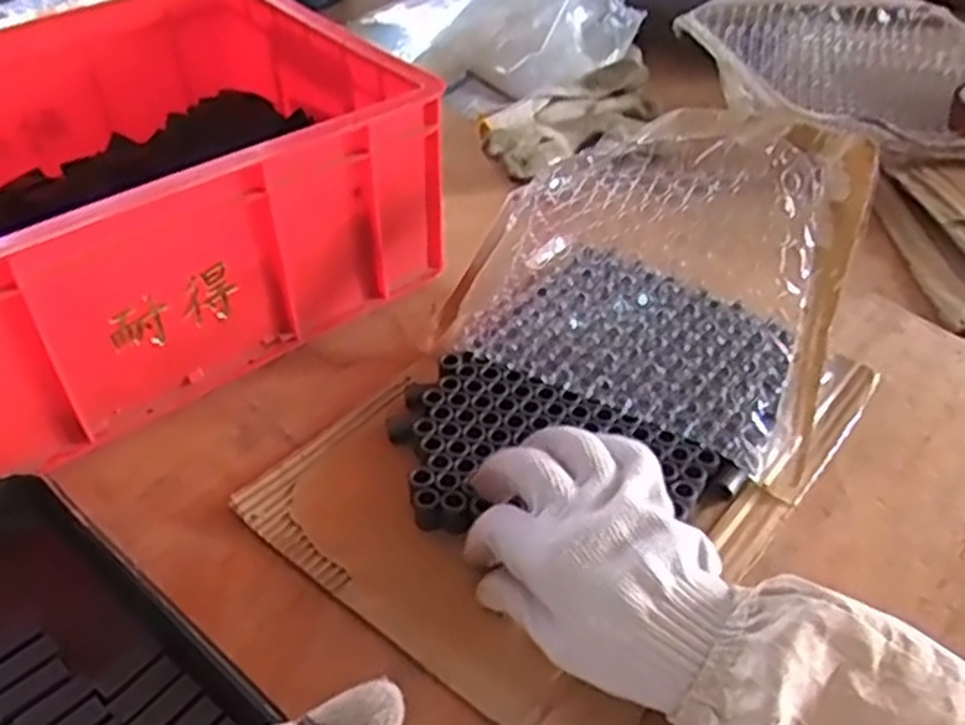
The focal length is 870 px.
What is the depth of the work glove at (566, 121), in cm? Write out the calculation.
Endpoints: (484, 151), (648, 72)
True span ≈ 17.0 cm
Span in the image = sqrt((648 - 484)^2 + (151 - 72)^2) = 182 px
Depth = focal length * true span / span in the image = 870 * 17.0 / 182 = 81.3 cm
